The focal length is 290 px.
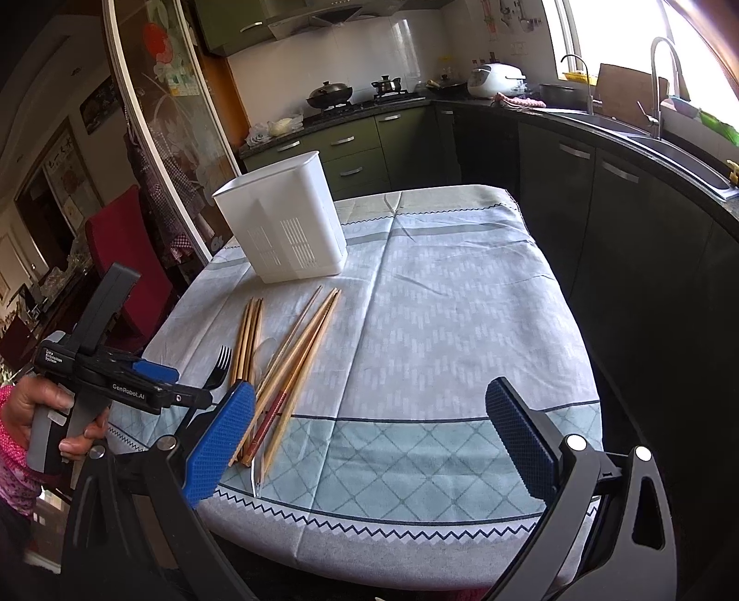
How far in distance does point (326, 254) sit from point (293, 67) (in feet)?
7.065

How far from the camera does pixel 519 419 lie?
8.0 cm

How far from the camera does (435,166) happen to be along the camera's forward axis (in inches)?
68.49

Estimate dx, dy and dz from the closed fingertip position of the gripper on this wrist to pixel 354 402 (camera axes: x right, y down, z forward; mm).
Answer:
(-12, 48, 109)

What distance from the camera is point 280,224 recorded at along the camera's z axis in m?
0.330

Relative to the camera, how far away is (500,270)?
31.1 cm

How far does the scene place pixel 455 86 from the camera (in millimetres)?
1404

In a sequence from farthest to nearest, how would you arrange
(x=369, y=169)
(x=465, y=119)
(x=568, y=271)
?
(x=369, y=169) > (x=465, y=119) > (x=568, y=271)

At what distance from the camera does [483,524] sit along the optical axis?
14.0 cm

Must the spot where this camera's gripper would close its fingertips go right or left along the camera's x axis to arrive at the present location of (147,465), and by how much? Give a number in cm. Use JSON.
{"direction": "left", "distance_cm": 6.2}

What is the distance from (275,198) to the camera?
302mm

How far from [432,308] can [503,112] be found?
3.430ft

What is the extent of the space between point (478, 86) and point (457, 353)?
1.549m

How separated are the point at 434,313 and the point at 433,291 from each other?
0.107ft

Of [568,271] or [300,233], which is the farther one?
[568,271]

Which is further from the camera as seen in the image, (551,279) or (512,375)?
(551,279)

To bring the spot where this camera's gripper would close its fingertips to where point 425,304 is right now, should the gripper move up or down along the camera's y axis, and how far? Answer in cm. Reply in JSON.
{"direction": "up", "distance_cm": 3.8}

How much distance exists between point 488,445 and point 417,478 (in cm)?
5.9

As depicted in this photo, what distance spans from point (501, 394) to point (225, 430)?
10.1 centimetres

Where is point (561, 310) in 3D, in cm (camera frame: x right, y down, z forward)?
(20.3, 0.6, 24.8)

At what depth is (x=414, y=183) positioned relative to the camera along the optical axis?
182.3cm

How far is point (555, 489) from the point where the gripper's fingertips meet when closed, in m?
0.093

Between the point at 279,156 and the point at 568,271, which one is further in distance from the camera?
the point at 279,156

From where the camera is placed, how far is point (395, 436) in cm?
20.8

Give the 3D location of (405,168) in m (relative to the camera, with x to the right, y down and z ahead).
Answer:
(0.255, -0.917, 1.738)

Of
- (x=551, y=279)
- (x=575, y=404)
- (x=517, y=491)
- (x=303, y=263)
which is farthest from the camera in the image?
(x=303, y=263)

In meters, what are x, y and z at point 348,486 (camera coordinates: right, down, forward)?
(-0.015, 0.137, 0.185)
